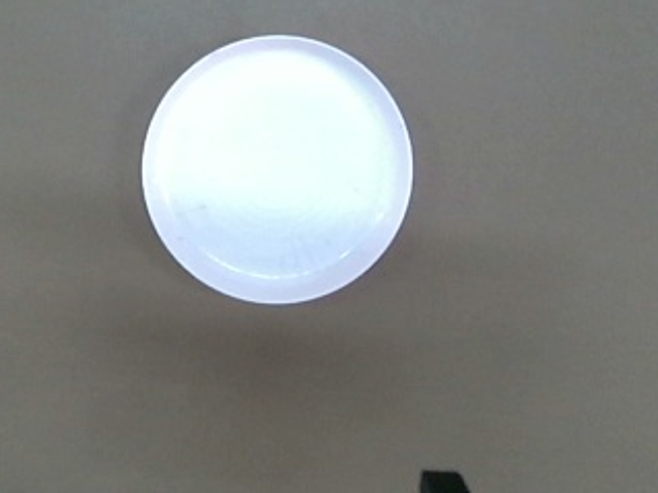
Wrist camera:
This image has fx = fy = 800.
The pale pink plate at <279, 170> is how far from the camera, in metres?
0.561 metres
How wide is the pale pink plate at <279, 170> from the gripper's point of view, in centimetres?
18.7 centimetres
